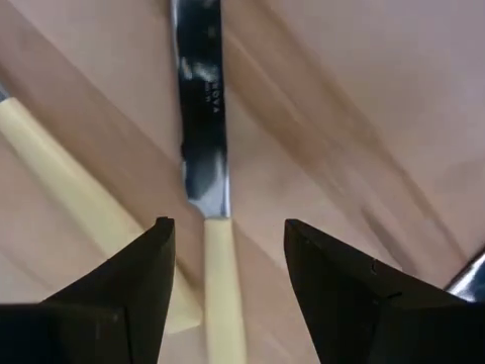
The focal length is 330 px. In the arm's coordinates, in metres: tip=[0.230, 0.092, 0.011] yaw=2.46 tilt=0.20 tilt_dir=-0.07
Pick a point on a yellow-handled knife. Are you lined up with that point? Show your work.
Yellow-handled knife: pixel (210, 211)
Spot straight below the gripper: (241, 205)
Error right in the picture ≈ -0.011 m
Error up in the picture ≈ -0.001 m
Picture right, in the arm's axes = (cos(yaw), sin(yaw)) = (cos(2.46), sin(2.46)) = (-0.777, 0.630)
Picture up, in the arm's axes = (-sin(yaw), cos(yaw)) = (-0.630, -0.777)
Move = error right * picture right + error up * picture up = -0.011 * (-0.777, 0.630) + (-0.001) * (-0.630, -0.777) = (0.009, -0.006) m
Goal = tip + move = (0.230, 0.092) + (0.009, -0.006) = (0.239, 0.086) m
Length of the move = sqrt(0.009^2 + (-0.006)^2) = 0.011 m
Lined up (within 0.02 m)? 0.011 < 0.02, so yes
